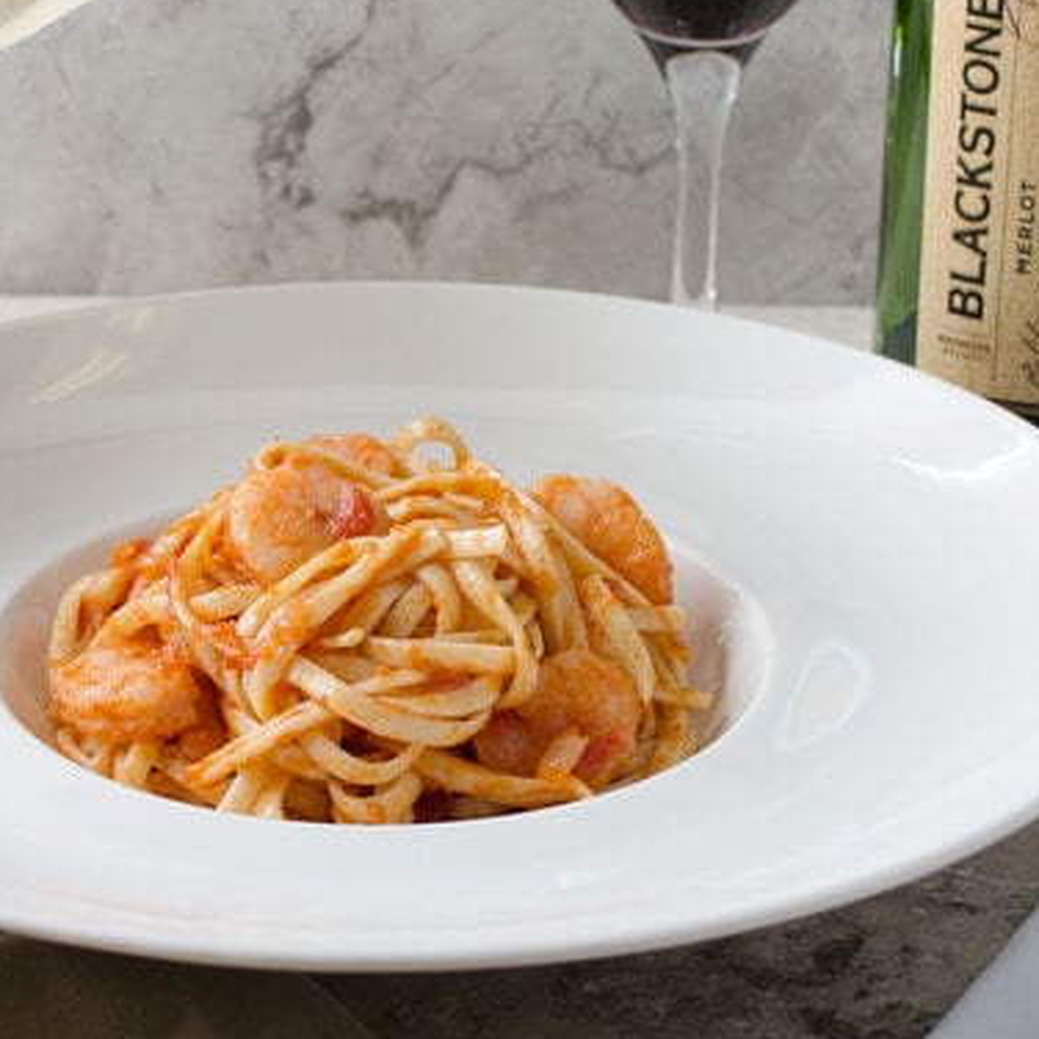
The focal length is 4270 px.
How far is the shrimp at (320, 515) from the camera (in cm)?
90.0
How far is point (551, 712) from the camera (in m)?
0.881
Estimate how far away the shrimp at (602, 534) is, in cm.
92.1
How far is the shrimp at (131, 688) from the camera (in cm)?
88.5
